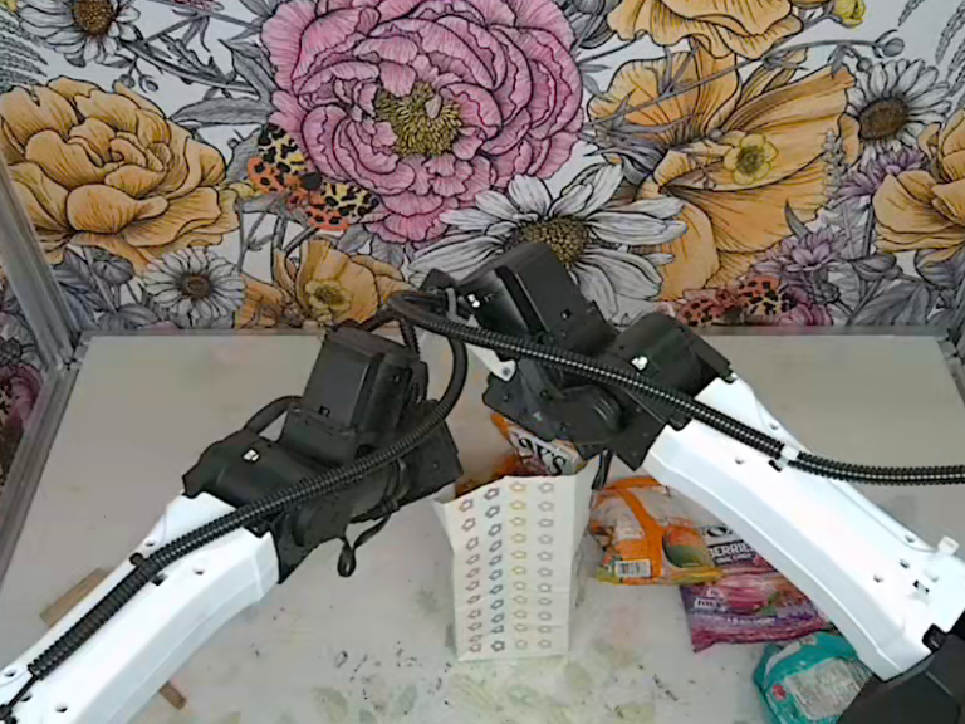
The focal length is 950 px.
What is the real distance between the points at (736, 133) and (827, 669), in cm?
57.8
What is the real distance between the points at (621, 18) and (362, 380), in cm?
57.1
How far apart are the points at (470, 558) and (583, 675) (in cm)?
22.0
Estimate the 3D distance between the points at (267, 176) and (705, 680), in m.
0.726
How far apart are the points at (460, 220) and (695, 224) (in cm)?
28.3
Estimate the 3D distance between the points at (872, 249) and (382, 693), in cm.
79.2
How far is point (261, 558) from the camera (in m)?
0.528
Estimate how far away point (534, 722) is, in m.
0.911
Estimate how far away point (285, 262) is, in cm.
118.7
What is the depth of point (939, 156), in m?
1.085
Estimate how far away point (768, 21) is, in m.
0.963
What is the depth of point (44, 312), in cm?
120.8
